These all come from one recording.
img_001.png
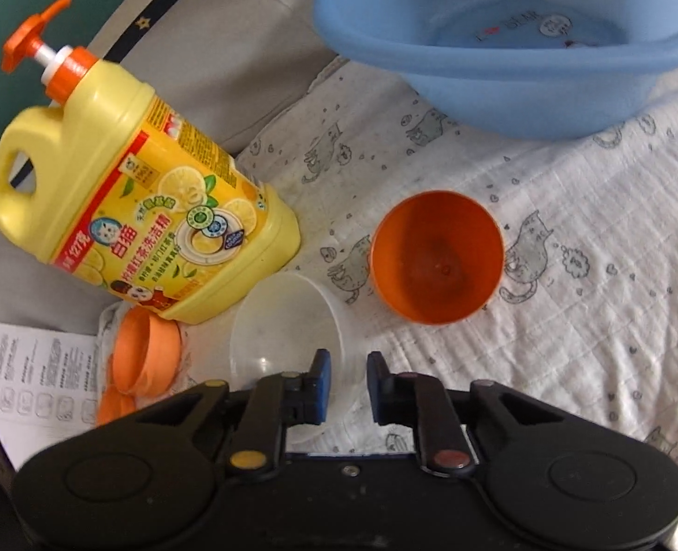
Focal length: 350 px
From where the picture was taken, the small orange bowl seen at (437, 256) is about 18.2 centimetres away.
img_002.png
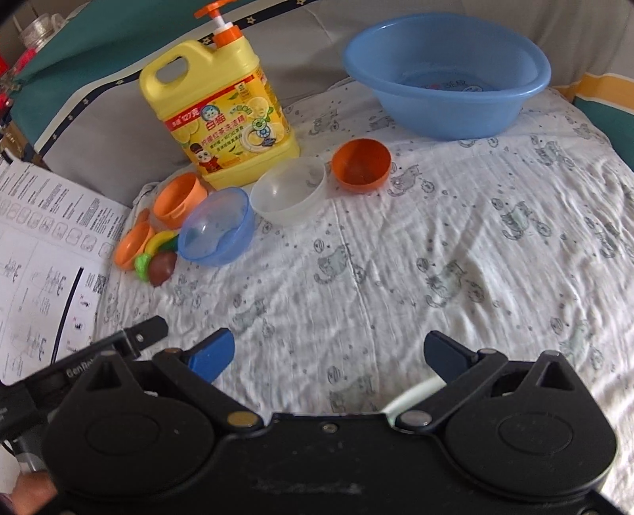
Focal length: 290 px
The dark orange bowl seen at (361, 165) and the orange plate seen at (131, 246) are 40.9 centimetres apart.
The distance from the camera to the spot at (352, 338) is 24.5 centimetres.
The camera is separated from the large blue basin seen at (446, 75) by 38.7 centimetres.
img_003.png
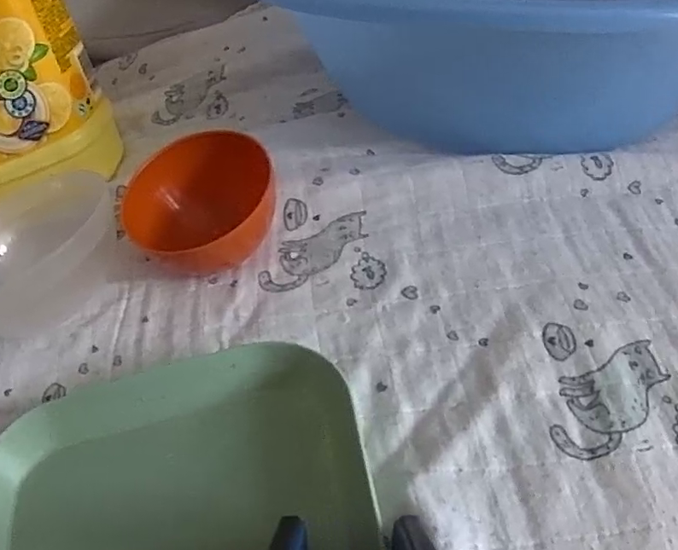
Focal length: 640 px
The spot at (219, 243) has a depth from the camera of 23.7 centimetres.
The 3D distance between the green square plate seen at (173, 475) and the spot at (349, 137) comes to 19.3 centimetres.
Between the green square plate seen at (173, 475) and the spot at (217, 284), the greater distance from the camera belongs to the spot at (217, 284).
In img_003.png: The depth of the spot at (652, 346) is 19.1 centimetres.
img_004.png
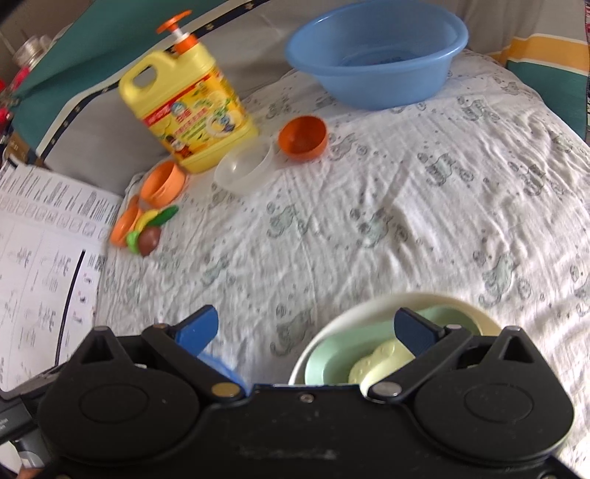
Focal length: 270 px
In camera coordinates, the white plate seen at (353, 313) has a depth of 21.3 centimetres.
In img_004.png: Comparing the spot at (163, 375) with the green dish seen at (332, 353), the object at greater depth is the green dish seen at (332, 353).
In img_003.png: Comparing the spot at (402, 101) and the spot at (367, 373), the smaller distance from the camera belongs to the spot at (367, 373).
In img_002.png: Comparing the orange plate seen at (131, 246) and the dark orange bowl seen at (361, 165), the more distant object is the orange plate.
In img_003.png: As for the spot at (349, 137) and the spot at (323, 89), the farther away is the spot at (323, 89).
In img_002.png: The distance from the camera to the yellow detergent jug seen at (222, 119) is 31.9 centimetres.
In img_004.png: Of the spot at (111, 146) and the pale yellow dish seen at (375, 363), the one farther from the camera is the spot at (111, 146).
